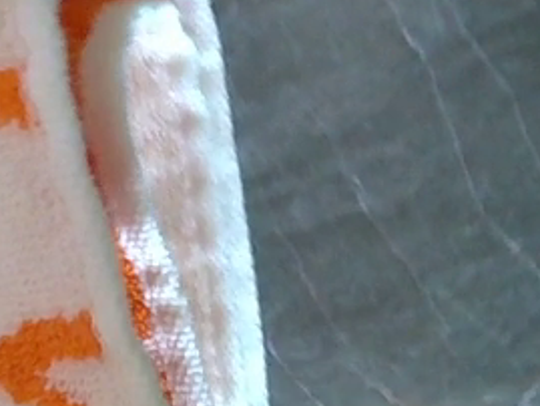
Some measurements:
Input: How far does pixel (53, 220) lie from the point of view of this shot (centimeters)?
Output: That's 10.3 centimeters.
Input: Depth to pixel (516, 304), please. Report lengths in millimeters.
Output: Its depth is about 127 millimeters.
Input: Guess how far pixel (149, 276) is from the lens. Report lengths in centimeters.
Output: Maybe 10.4 centimeters.
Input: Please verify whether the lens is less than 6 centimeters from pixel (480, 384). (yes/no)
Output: No
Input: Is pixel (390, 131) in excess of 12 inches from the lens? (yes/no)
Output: No
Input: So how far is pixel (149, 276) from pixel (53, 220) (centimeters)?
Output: approx 1.5 centimeters
